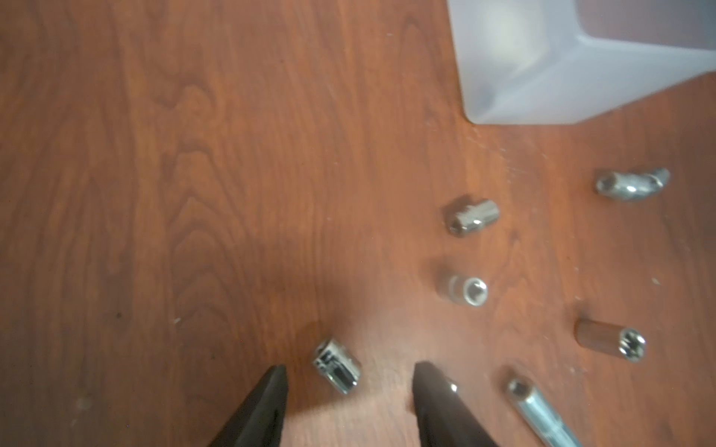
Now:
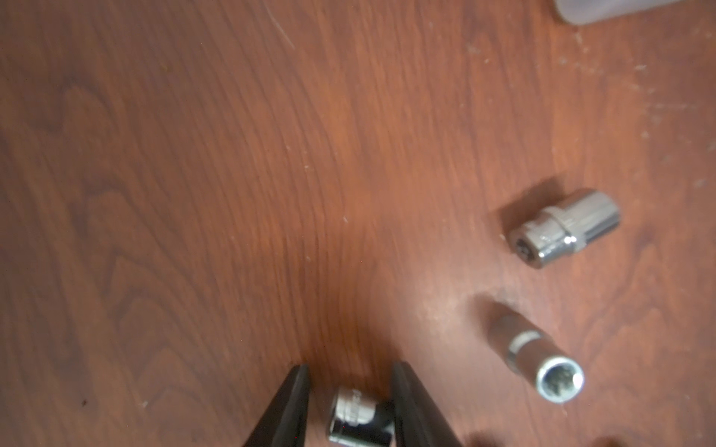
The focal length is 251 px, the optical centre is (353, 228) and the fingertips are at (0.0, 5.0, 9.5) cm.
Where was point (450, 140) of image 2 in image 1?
[416, 166]
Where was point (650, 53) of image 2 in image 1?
[506, 144]
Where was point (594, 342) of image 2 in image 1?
[495, 296]
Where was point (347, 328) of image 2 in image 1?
[349, 271]
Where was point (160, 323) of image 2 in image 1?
[210, 251]
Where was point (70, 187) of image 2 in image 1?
[168, 144]
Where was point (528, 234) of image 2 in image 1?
[458, 217]
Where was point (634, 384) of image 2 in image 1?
[518, 327]
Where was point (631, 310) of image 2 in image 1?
[511, 278]
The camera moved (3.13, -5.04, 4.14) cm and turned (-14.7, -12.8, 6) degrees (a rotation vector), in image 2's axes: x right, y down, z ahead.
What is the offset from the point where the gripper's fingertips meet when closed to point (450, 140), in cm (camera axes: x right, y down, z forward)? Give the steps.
Match in image 1: (416, 166)
Lens distortion: small
Corrected for the turn = (416, 166) rotated by (14.7, 12.8, -6) degrees = (480, 70)
Disparity in y = 70 − 140 = -70 px
Pixels from centre = 70 − 228 = -158 px
Depth = (focal length × move down − pixels from centre × move ahead) ÷ disparity = (251 × (-5.04) − (-158) × 4.14) ÷ (-70) = (-1265.04 − (-654.12)) ÷ (-70) = -610.92 ÷ (-70) = 8.7 cm
Right of the camera ≈ 3.4 cm
Down from the camera ≈ -2.9 cm
Offset = (right, down, depth) − fingertips = (3.4, -2.9, 8.7) − (0.0, 5.0, 9.5) = (3.4, -7.9, -0.8) cm
Is that point where the fingertips would close? no
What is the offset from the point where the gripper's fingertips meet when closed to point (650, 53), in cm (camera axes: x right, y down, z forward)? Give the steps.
Match in image 1: (506, 144)
Lens distortion: small
Corrected for the turn = (506, 144) rotated by (14.7, 12.8, -6) degrees = (615, 9)
Disparity in y = 9 − 53 = -44 px
Pixels from centre = 9 − 228 = -219 px
Depth = (focal length × move down − pixels from centre × move ahead) ÷ disparity = (251 × (-5.04) − (-219) × 4.14) ÷ (-44) = (-1265.04 − (-906.66)) ÷ (-44) = -358.38 ÷ (-44) = 8.1 cm
Right of the camera ≈ 9.6 cm
Down from the camera ≈ -5.3 cm
Offset = (right, down, depth) − fingertips = (9.6, -5.3, 8.1) − (0.0, 5.0, 9.5) = (9.6, -10.3, -1.4) cm
Is that point where the fingertips would close? no
